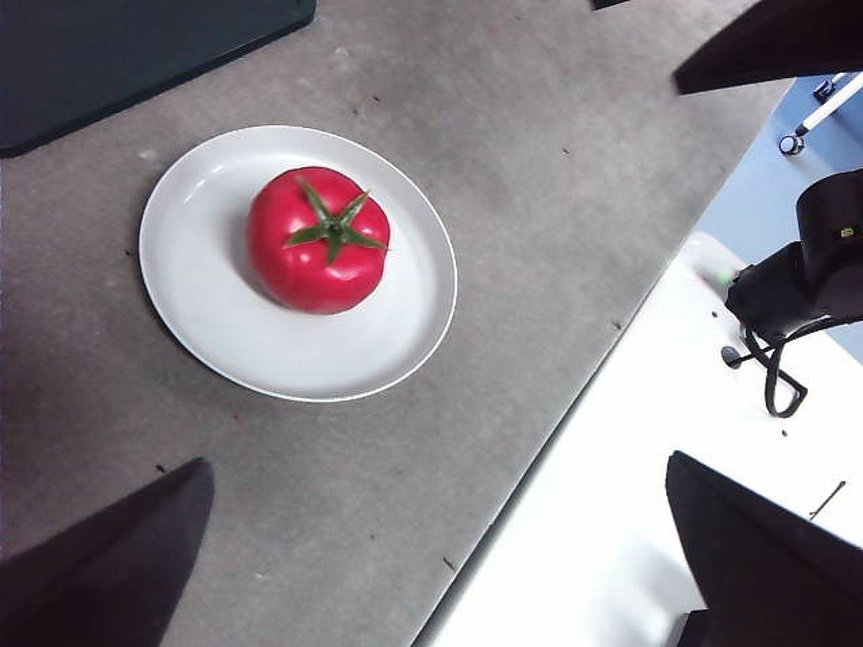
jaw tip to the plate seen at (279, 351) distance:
245 mm.
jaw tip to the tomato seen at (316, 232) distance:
229 mm.
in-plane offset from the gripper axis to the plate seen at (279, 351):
Left by 93 mm, down by 66 mm.
